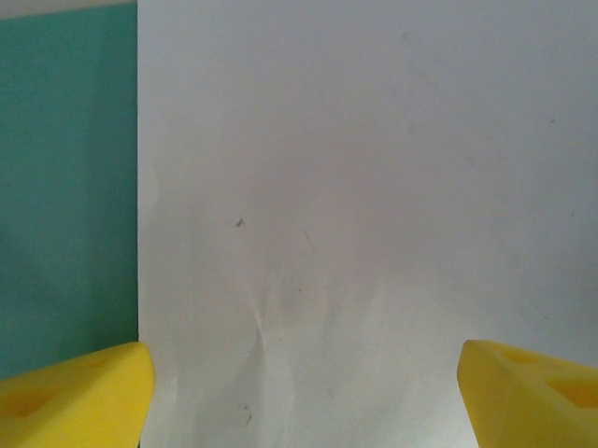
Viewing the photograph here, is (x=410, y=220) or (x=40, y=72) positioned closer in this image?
(x=40, y=72)

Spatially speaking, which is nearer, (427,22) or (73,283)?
(73,283)

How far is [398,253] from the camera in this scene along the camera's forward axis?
0.416 ft

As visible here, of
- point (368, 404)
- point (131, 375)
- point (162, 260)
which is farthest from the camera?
point (368, 404)

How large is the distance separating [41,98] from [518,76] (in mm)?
159

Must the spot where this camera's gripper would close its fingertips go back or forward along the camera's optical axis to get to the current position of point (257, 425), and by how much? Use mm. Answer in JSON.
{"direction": "forward", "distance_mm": 20}

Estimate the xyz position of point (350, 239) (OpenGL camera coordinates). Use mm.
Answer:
(17, -5, -121)

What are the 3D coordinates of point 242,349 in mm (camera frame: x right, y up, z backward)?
(-17, -38, -112)

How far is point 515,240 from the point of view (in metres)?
0.14

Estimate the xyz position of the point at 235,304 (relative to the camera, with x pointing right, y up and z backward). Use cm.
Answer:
(-1.9, -2.4, -11.0)

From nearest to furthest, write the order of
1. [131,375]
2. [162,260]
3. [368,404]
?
[131,375] → [162,260] → [368,404]

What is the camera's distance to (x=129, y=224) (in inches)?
3.95

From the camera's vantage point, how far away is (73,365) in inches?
3.06

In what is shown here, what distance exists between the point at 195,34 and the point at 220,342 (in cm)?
9.0

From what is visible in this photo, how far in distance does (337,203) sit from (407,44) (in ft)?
0.20

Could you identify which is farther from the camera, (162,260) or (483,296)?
(483,296)

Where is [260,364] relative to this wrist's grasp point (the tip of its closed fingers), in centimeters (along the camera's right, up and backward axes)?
(-1.4, -0.9, -2.0)

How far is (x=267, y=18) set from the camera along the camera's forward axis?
11.0cm

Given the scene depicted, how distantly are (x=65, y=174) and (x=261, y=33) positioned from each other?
68 mm

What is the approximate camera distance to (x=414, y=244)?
0.423 ft

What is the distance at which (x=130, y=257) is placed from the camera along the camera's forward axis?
10.1cm

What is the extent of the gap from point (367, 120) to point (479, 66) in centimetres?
5.2

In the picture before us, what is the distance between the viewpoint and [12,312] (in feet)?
0.30

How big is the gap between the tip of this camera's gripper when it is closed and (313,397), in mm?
34

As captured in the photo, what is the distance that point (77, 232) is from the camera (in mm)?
97

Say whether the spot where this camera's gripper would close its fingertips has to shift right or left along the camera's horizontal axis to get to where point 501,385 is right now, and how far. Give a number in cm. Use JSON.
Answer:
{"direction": "right", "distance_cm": 4.0}

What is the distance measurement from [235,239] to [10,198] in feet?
0.19
